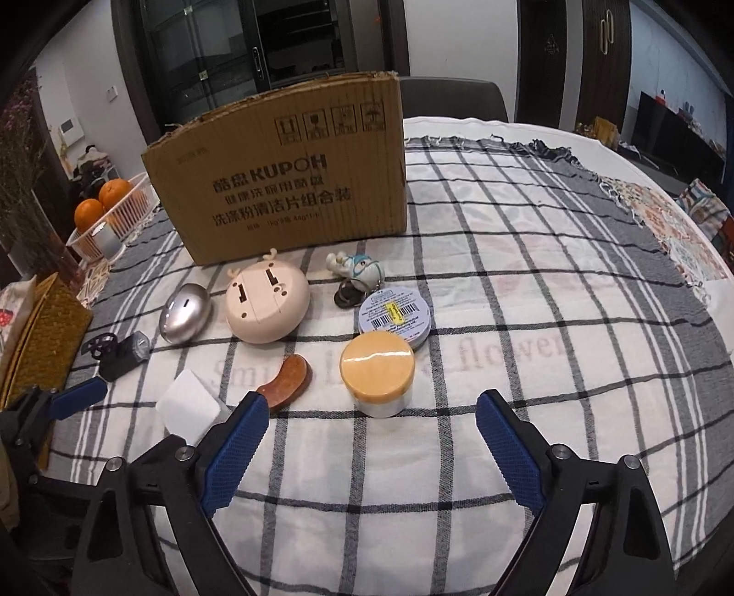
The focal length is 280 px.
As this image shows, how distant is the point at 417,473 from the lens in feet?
0.469

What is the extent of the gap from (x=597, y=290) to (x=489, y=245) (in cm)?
11.9

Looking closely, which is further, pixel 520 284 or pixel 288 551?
pixel 520 284

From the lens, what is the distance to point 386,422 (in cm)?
16.4

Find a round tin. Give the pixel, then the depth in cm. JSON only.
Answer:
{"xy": [395, 316], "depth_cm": 18.8}

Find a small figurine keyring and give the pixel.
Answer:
(358,270)

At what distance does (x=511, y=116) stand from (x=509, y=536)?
177.7cm

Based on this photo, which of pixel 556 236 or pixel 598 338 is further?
pixel 556 236

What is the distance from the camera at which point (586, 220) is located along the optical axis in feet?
0.888

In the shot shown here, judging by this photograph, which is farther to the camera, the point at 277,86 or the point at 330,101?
the point at 277,86

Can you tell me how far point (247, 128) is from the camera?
0.164 metres

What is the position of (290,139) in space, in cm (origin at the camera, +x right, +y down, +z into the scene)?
(-6.1, -13.3, 17.8)

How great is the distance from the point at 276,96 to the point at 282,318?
16.3cm

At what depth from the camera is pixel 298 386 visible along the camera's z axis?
0.174 meters

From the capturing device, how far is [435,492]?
13.5 cm

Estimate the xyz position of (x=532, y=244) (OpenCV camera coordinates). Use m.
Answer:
(0.164, -0.073, 0.248)

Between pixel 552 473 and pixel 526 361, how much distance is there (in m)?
0.130

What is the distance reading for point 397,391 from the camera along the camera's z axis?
0.138m

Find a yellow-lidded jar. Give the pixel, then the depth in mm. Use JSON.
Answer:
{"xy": [377, 374], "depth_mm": 142}

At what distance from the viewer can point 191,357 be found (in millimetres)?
207
